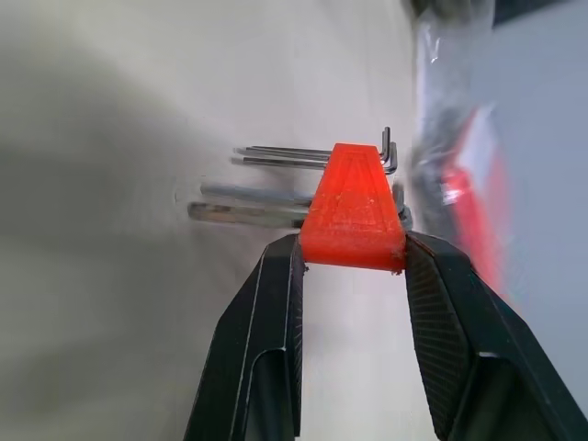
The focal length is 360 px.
What's the depth of the orange hex key holder at pixel (x=354, y=208) in this frame?
Options: 28 centimeters | 17 centimeters | 6 centimeters | 10 centimeters
10 centimeters
Camera-to-point (x=166, y=150) range?
Options: 19 centimeters | 11 centimeters
11 centimeters
Tell me the distance from the viewpoint to point (x=273, y=293).
Options: 7 centimeters | 14 centimeters
7 centimeters
